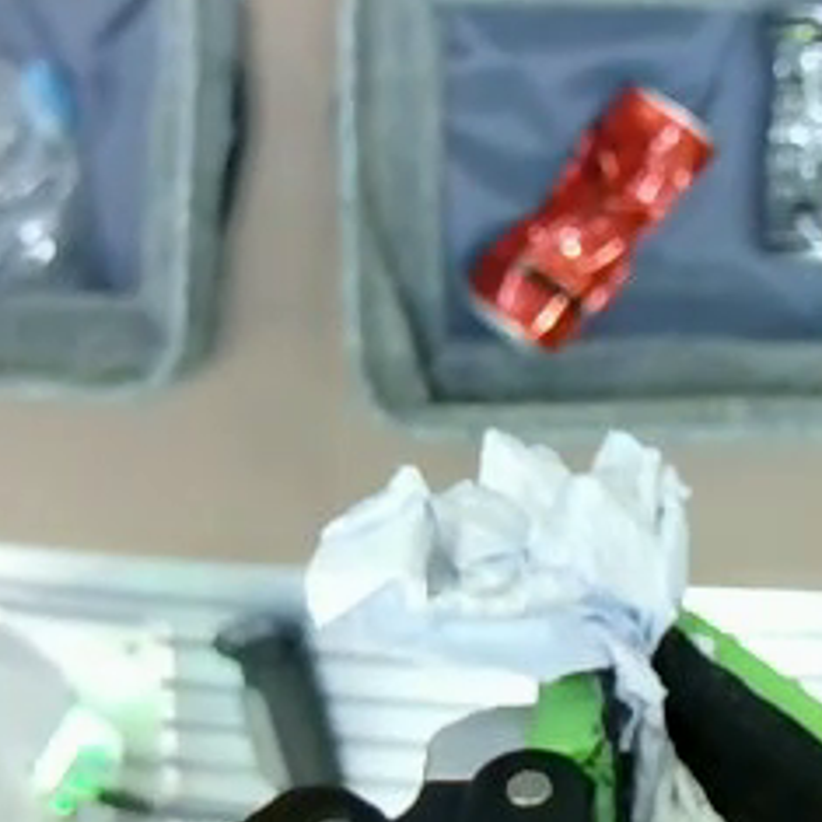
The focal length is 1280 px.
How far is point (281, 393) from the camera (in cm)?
61.6
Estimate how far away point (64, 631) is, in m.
0.774
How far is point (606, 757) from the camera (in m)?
0.116
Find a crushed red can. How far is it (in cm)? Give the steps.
Location: (561, 264)
Edges: (501, 332), (688, 110)
Span in the image = sqrt((688 - 501)^2 + (332 - 110)^2) = 290 px
True span ≈ 12.6 cm
Distance from the camera = focal length * true span / span in the image = 1280 * 12.6 / 290 = 55.6 cm
